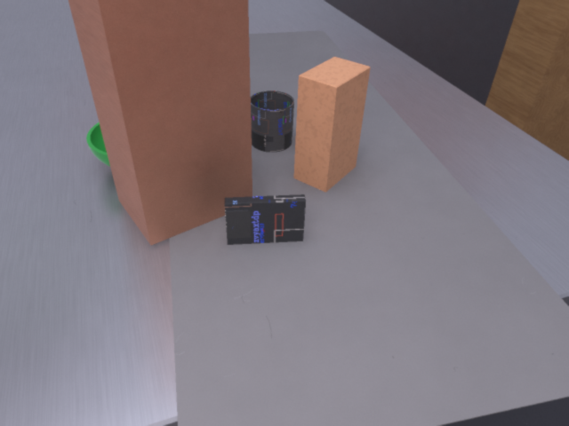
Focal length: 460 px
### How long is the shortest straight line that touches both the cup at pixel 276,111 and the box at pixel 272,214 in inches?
5 inches

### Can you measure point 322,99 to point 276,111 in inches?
3 inches

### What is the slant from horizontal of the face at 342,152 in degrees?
90°

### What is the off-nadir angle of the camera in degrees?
51°

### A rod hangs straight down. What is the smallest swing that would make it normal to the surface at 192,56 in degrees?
90°

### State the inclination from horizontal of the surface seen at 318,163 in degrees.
90°

